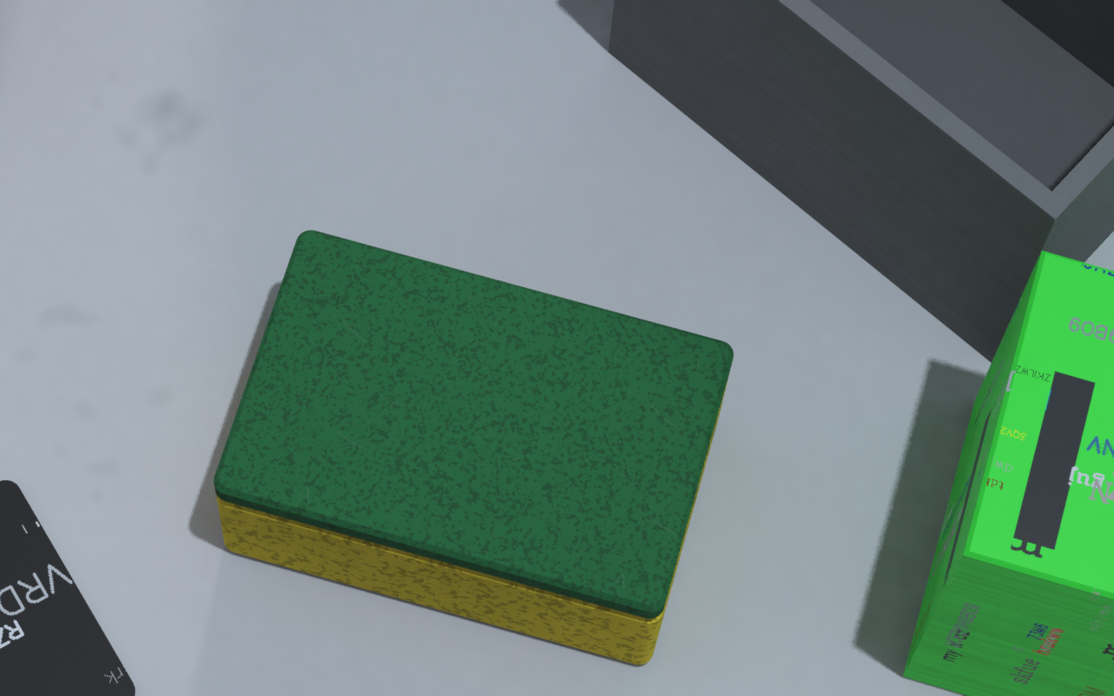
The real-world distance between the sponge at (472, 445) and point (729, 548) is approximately 0.064 metres.
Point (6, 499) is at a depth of 0.607 metres.
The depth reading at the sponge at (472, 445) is 0.578 metres.
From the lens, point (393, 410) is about 0.580 metres away.
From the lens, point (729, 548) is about 0.610 metres away.
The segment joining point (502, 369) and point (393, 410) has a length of 0.023 metres.
